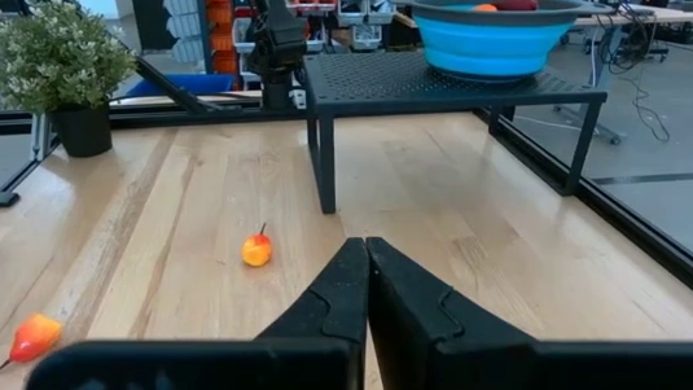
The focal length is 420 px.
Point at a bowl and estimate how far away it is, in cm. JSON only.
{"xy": [485, 44], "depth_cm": 44.5}
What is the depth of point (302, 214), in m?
0.492
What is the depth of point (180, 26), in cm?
269.6
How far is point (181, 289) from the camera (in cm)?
38.5
